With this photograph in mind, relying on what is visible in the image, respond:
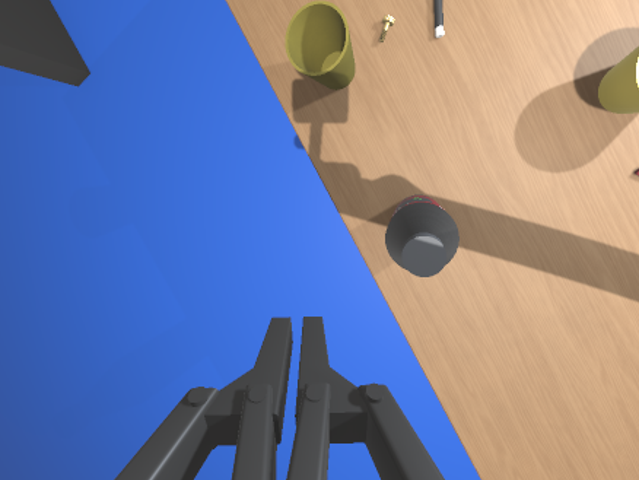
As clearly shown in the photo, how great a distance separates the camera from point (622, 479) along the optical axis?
1.250 ft

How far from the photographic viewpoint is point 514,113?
334 mm

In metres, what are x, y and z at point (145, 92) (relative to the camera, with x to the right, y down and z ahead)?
(-0.782, -0.665, 1.324)

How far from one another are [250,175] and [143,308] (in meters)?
0.982

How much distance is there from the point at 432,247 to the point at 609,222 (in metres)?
0.288

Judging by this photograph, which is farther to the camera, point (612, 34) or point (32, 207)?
point (32, 207)

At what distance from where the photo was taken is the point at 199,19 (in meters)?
1.179

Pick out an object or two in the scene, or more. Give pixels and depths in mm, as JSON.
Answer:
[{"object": "cup", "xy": [321, 44], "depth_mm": 352}, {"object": "bolt", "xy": [387, 25], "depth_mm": 346}, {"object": "bottle", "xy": [422, 247], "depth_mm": 202}]

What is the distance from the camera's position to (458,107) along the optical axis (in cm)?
35.0

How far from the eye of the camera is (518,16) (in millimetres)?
315

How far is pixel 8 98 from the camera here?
1582mm

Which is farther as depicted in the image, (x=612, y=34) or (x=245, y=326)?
(x=245, y=326)

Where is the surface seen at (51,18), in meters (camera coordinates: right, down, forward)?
(-1.207, -1.003, 1.333)

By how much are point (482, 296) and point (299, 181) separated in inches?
36.04

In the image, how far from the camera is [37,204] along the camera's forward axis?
1684 mm

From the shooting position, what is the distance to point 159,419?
1.749m

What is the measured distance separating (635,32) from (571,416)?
45.8cm
